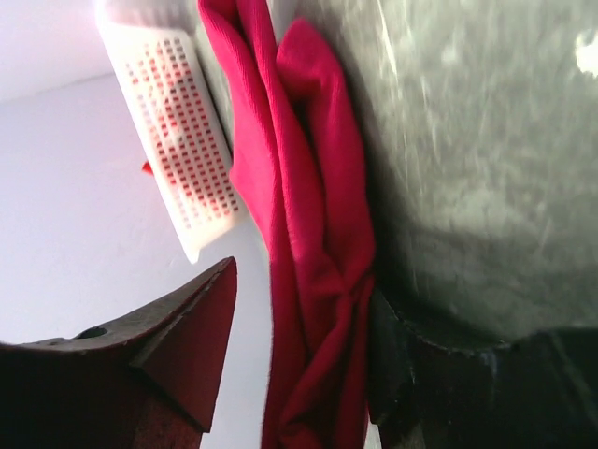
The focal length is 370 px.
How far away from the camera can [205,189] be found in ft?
1.726

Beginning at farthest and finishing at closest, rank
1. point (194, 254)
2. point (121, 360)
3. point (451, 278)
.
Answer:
point (194, 254)
point (451, 278)
point (121, 360)

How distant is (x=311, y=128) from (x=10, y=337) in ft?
2.752

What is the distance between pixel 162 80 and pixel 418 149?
48.7cm

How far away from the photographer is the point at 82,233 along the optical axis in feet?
2.298

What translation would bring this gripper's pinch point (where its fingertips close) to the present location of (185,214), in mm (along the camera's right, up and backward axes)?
(-168, 30, -377)

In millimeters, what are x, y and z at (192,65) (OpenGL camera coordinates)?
(-155, 212, -495)

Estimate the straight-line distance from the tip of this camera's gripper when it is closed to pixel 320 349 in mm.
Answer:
46

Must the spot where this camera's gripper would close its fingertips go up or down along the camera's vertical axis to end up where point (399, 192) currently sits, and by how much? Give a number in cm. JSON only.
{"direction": "up", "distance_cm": 2.6}

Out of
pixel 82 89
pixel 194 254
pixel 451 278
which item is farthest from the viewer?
pixel 82 89

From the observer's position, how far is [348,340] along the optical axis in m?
0.111

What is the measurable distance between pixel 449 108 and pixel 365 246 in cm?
5.2

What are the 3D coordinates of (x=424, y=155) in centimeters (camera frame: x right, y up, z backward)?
(2.5, 1.4, -7.9)

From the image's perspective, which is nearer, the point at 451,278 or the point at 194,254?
the point at 451,278

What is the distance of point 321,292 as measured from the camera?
0.356ft

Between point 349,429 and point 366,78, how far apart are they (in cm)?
10.1

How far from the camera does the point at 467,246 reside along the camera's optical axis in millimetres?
75

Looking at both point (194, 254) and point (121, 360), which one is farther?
point (194, 254)

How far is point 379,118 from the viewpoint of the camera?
3.63 inches

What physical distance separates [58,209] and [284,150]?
2.432 feet

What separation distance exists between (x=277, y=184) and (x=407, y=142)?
4.6cm

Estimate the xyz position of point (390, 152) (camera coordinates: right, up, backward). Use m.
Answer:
(0.021, 0.018, -0.093)

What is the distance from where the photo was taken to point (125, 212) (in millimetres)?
716

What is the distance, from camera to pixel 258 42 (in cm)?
11.6

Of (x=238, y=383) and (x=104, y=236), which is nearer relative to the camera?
(x=104, y=236)

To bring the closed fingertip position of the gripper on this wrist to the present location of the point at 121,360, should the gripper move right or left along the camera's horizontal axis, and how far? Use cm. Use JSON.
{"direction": "left", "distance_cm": 2.6}

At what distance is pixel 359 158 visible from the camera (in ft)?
0.339
